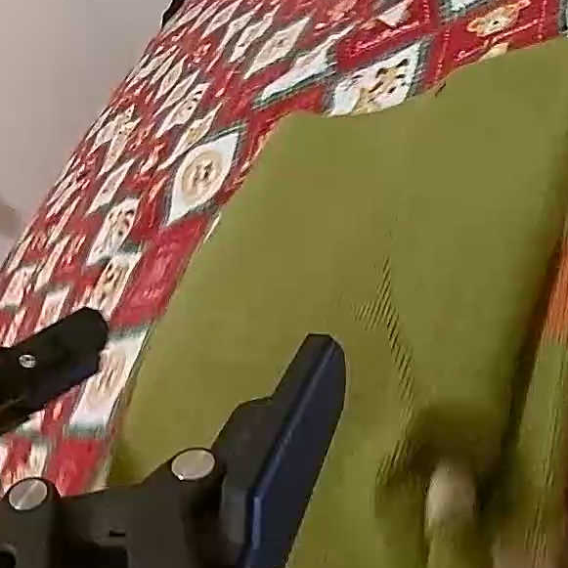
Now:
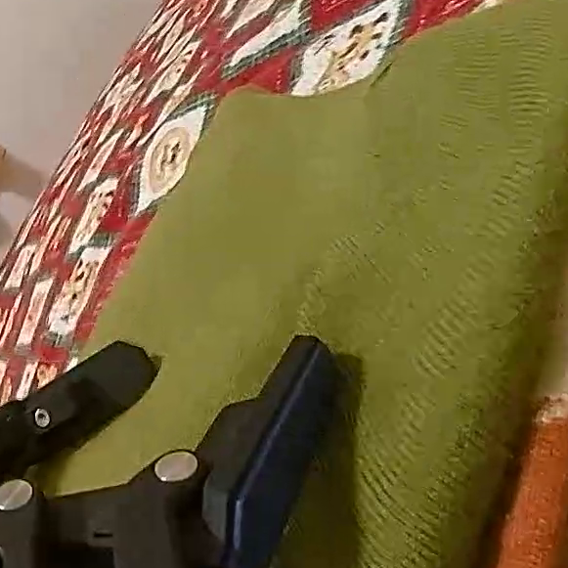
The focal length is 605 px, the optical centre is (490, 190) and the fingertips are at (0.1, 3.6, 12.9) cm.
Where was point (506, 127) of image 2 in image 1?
[524, 139]
